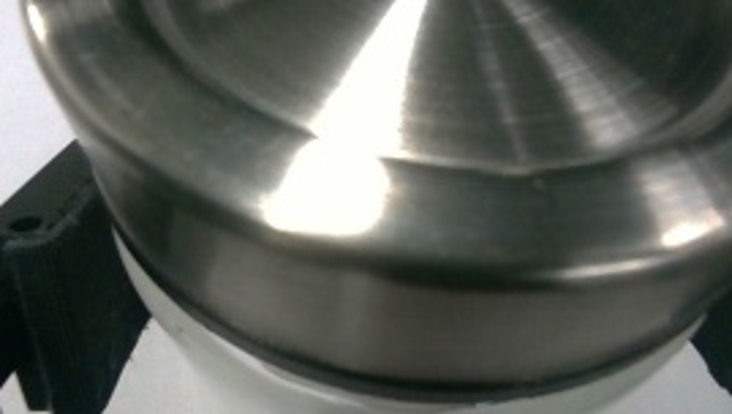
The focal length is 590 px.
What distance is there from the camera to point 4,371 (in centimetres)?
7.2

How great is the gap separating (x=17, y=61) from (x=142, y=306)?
0.176 m

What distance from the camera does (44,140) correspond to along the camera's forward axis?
0.200 metres

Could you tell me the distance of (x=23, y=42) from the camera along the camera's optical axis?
226mm

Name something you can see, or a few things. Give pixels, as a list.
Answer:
- steel lid (453,55)

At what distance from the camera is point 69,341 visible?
0.075 m

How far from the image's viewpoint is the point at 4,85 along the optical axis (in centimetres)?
21.3

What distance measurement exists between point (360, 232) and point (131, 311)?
5.5cm

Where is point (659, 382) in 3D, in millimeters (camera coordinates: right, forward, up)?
(81, 162, -48)

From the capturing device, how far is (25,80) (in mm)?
215

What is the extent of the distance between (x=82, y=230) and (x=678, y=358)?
159mm

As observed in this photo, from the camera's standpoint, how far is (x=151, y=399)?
156mm

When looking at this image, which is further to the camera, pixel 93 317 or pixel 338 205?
pixel 93 317

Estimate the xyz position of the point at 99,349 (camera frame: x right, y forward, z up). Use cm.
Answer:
(-3.6, 8.0, -2.0)

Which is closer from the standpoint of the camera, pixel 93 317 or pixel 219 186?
pixel 219 186

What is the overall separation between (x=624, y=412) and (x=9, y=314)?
0.148 m

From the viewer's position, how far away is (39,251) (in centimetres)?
7.0
